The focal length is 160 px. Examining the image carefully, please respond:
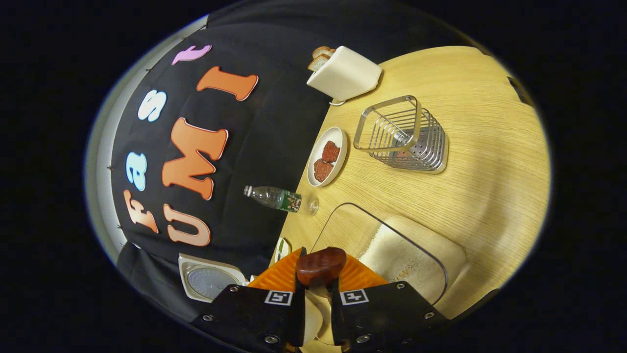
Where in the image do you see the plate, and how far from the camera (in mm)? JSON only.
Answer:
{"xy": [327, 157], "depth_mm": 480}

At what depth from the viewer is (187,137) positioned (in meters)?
0.519

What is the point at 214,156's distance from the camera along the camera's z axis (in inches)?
23.55

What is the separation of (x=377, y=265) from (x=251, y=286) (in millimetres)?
215

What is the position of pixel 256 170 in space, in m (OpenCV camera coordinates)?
(-0.268, -0.046, 0.692)

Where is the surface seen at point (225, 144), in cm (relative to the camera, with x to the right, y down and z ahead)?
(-40.0, -17.6, 60.4)

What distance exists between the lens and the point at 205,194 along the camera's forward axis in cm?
63.2

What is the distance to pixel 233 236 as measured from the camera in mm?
753

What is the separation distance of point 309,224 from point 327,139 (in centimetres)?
31.9

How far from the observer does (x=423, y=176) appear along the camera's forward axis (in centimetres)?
19.2

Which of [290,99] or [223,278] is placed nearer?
[223,278]

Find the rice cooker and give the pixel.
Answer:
[208, 282]

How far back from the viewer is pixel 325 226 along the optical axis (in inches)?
16.04

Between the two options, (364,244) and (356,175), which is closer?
(364,244)

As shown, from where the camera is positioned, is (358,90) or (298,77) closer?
(358,90)

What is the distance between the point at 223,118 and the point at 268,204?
499 millimetres

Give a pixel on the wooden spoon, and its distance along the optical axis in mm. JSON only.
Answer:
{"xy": [321, 264], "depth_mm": 80}

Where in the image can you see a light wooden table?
[490, 162]

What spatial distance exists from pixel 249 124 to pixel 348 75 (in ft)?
1.597

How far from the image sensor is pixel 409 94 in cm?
23.1

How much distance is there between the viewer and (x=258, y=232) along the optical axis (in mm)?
796
